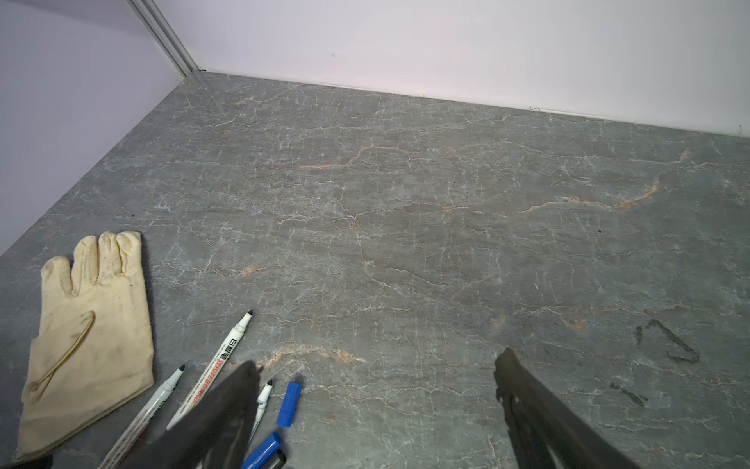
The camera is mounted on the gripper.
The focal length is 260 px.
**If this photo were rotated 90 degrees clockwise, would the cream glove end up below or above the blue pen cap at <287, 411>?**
above

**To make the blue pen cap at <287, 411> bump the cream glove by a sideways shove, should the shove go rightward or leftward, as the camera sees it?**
leftward

